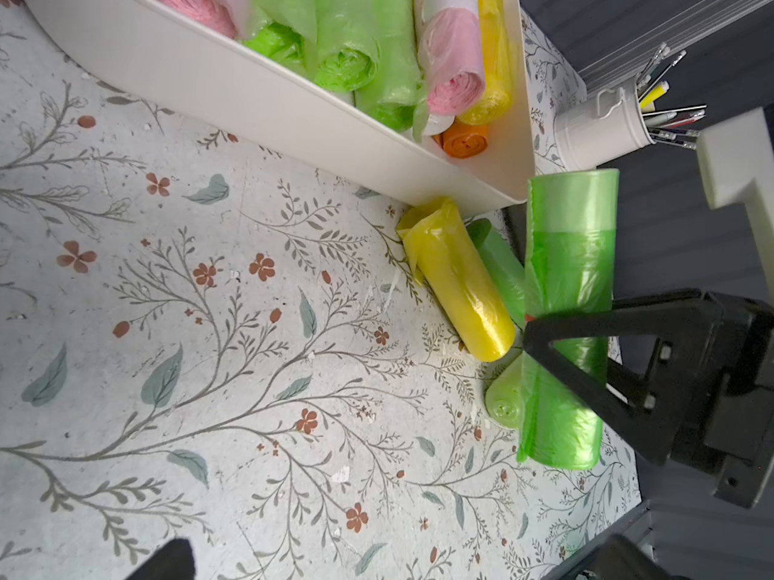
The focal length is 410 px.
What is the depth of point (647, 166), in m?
0.718
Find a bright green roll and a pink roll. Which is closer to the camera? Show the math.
Bright green roll: at (570, 200), depth: about 18.6 cm
Pink roll: at (448, 28), depth: about 29.5 cm
Depths: 18.6 < 29.5
Closer to the camera: bright green roll
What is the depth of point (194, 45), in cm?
17.6
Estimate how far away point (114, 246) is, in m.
0.201
